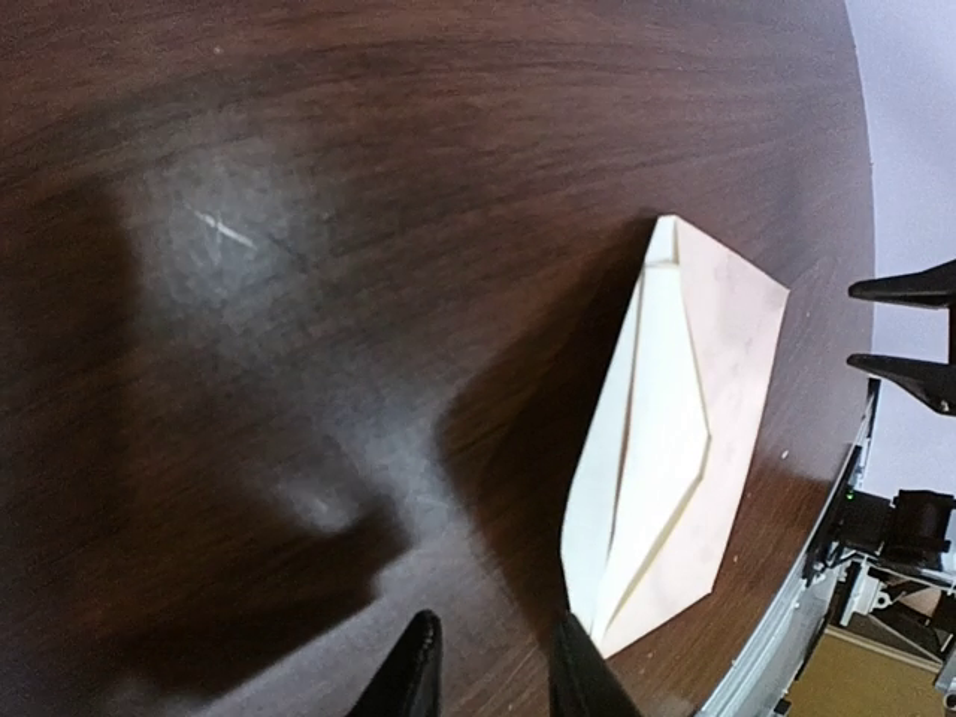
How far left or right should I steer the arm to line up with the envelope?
right 0.056 m
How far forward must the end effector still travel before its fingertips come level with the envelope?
0.072 m
